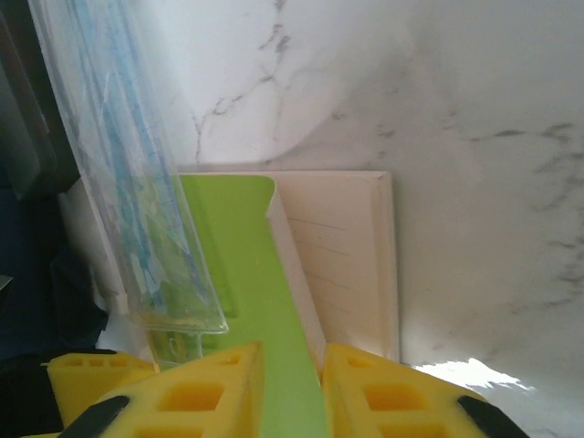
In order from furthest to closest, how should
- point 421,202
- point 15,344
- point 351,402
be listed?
1. point 15,344
2. point 421,202
3. point 351,402

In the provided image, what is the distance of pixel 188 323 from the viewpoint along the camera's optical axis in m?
0.149

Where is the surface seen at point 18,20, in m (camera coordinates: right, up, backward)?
(-0.144, 0.103, -0.185)

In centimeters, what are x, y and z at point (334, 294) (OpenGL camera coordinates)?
(1.2, -2.2, -10.5)

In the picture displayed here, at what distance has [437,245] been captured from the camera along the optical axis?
89 millimetres

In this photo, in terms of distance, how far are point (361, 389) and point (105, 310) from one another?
0.773 ft

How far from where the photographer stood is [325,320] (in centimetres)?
11.1

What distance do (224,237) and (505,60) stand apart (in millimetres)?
94

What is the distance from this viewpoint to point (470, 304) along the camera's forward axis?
87 mm

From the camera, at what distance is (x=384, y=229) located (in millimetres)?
92

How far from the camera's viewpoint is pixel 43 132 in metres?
0.189

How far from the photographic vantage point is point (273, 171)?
116 mm

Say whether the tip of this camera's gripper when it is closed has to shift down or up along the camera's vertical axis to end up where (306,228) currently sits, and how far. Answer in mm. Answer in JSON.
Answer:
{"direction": "up", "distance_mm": 33}

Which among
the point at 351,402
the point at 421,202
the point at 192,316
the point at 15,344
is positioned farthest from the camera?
the point at 15,344

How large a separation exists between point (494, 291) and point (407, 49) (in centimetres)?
6.0

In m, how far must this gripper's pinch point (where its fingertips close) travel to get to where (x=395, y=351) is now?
0.030

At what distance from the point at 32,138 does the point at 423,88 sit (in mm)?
202

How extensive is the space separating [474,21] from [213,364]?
9.0cm

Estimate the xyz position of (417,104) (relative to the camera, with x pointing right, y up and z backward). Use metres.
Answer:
(0.029, 0.027, -0.083)

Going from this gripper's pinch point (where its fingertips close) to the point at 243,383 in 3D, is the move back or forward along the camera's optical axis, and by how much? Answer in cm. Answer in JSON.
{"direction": "back", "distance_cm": 2.5}

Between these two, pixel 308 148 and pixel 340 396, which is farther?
pixel 308 148

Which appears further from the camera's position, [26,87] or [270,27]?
[26,87]

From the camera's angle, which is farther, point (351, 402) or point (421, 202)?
point (421, 202)

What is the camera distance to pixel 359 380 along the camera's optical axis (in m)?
0.070

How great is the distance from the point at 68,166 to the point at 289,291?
0.161 meters

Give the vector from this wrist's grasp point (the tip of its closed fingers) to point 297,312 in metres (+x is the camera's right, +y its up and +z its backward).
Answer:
(0.000, 0.006, -0.019)

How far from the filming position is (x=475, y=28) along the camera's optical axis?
72mm
